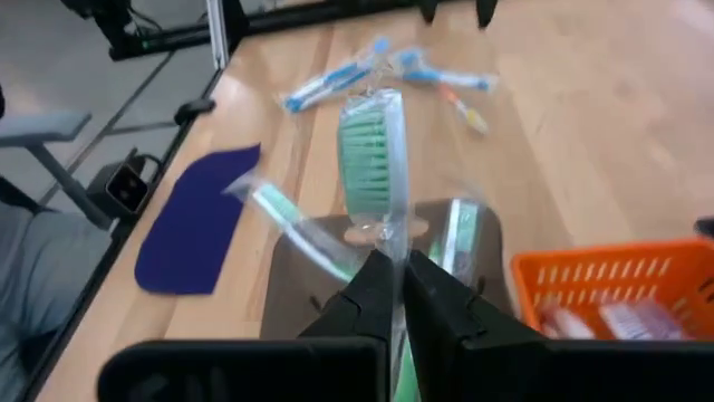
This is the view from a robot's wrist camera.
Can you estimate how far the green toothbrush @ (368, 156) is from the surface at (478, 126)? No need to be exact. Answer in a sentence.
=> A string stretched from the surface at (478, 126) to the green toothbrush @ (368, 156) would measure 12 inches.
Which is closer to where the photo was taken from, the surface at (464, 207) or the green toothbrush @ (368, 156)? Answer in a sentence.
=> In the depth comparison of the surface at (464, 207) and the green toothbrush @ (368, 156), the closer one is the green toothbrush @ (368, 156).
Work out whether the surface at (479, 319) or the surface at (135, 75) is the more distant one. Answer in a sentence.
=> As for the surface at (479, 319) and the surface at (135, 75), the farther away is the surface at (135, 75).
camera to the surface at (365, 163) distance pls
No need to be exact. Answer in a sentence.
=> From the lens, the surface at (365, 163) is about 4 inches away.
